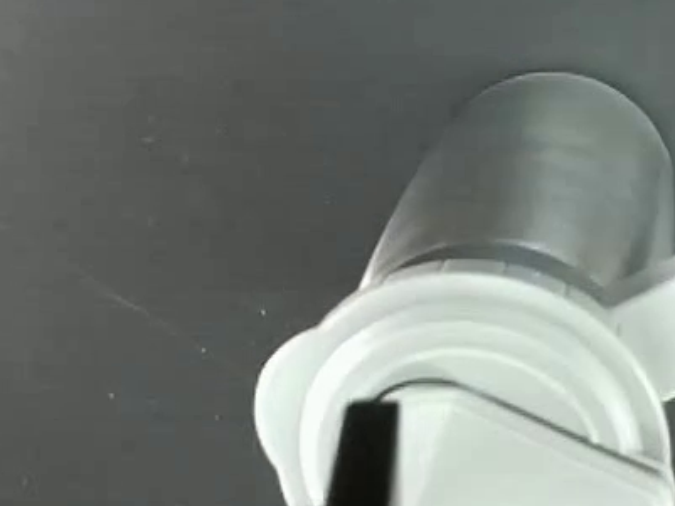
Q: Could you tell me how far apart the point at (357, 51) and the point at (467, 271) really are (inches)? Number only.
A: 9.7
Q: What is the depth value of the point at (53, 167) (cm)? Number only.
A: 53.3
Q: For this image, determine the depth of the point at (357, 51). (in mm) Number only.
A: 486
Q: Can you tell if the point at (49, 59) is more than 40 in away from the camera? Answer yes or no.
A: No
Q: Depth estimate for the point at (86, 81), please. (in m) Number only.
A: 0.518
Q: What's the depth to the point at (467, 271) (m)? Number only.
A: 0.255
